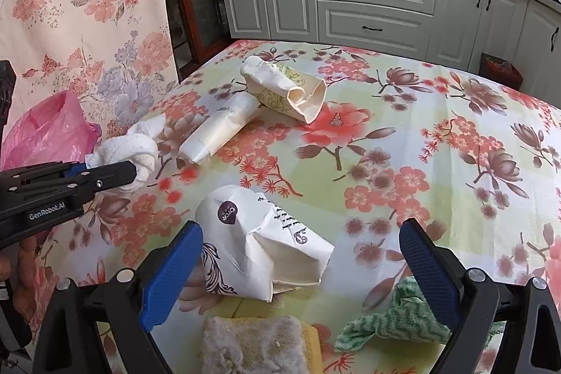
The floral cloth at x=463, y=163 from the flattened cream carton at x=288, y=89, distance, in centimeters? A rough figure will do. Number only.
18
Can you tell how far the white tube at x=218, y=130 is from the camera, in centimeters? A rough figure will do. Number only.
22
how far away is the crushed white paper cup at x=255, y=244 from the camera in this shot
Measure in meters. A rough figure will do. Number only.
0.13
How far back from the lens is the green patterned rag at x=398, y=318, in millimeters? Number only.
106
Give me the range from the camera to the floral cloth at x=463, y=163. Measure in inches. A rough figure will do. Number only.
8
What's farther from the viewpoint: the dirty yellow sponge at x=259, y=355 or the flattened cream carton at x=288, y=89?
flattened cream carton
